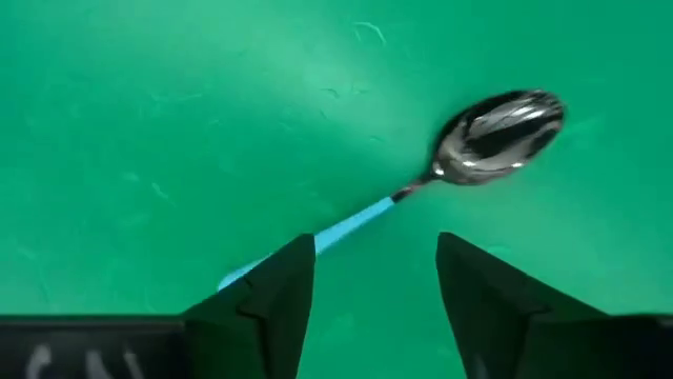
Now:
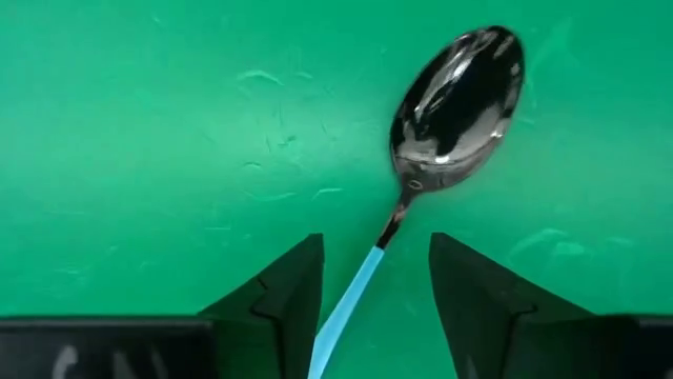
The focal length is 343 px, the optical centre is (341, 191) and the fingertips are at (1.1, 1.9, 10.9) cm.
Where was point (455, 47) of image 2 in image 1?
[527, 95]
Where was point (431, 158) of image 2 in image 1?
[462, 159]
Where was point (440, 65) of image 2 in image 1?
[510, 99]
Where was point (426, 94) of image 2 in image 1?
[489, 113]
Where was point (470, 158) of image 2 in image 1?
[490, 172]
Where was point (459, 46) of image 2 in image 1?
[530, 95]
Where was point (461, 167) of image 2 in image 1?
[479, 175]
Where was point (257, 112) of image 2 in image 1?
[353, 57]
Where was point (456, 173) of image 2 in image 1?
[474, 178]
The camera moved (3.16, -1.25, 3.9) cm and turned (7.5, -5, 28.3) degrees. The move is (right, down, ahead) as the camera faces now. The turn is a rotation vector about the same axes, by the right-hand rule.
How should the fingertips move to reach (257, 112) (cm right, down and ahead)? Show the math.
Match in image 1: (353, 57)
Lens distortion: small
With the camera's turn undone = (353, 57) rotated by (-7.5, 5, -28.3) degrees = (329, 108)
Parallax in x = 329 - 257 = 72 px
Pixels from centre = 329 - 341 = -12 px
Depth = (focal length · move right - pixels from centre · move ahead) / parallax = (343 · 3.16 - (-12) · 3.9) / 72 = (1083.88 - (-46.8)) / 72 = 1130.68 / 72 = 15.7 cm
Right of the camera = (x - centre x) · depth / focal length = (257 - 341) · 15.7 / 343 = -3.8 cm
Down from the camera = (y - centre y) · depth / focal length = (112 - 191) · 15.7 / 343 = -3.6 cm
Offset = (right, down, depth) - fingertips = (-3.8, -3.6, 15.7) - (1.1, 1.9, 10.9) = (-4.9, -5.5, 4.8) cm
If I closed now, would that point be between the fingertips? no
